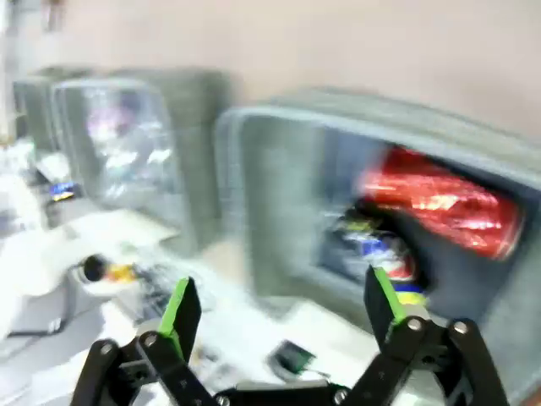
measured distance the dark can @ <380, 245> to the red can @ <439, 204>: 6 cm
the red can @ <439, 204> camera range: 22 cm
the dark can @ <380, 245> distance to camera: 25 cm
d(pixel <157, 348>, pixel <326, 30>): 28 cm
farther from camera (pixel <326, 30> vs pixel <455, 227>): pixel <326, 30>
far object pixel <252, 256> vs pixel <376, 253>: pixel <252, 256>
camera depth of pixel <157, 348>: 9 cm
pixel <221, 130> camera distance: 34 cm
